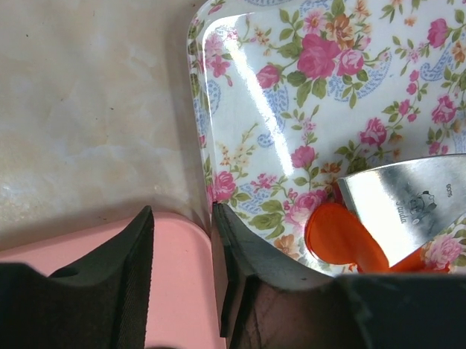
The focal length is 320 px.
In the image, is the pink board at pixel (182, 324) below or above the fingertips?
Below.
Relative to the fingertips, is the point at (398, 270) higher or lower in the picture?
Lower.
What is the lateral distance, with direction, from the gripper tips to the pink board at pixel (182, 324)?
Left 3 mm.
